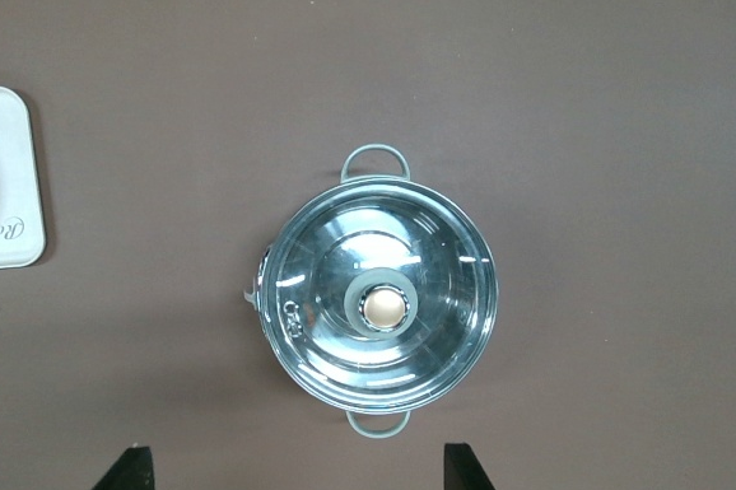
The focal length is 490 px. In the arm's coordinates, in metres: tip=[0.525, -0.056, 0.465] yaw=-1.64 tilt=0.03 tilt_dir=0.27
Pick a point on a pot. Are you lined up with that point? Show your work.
Pot: at (375, 292)
Where the gripper would land: (323, 295)
Gap right in the picture ≈ 0.050 m
Gap up in the picture ≈ 0.019 m
Picture right, in the arm's axes = (cos(yaw), sin(yaw)) = (cos(-1.64), sin(-1.64)) = (-0.069, -0.998)
Picture up, in the arm's axes = (-sin(yaw), cos(yaw)) = (0.998, -0.069)
Move = gap right × picture right + gap up × picture up = 0.050 × (-0.069, -0.998) + 0.019 × (0.998, -0.069) = (0.016, -0.051) m
Goal = tip + move = (0.525, -0.056) + (0.016, -0.051) = (0.541, -0.107) m
Distance to move = √(0.016² + (-0.051)²) = 0.053 m
Lined up (within 0.02 m)? 0.053 ≥ 0.02, so no
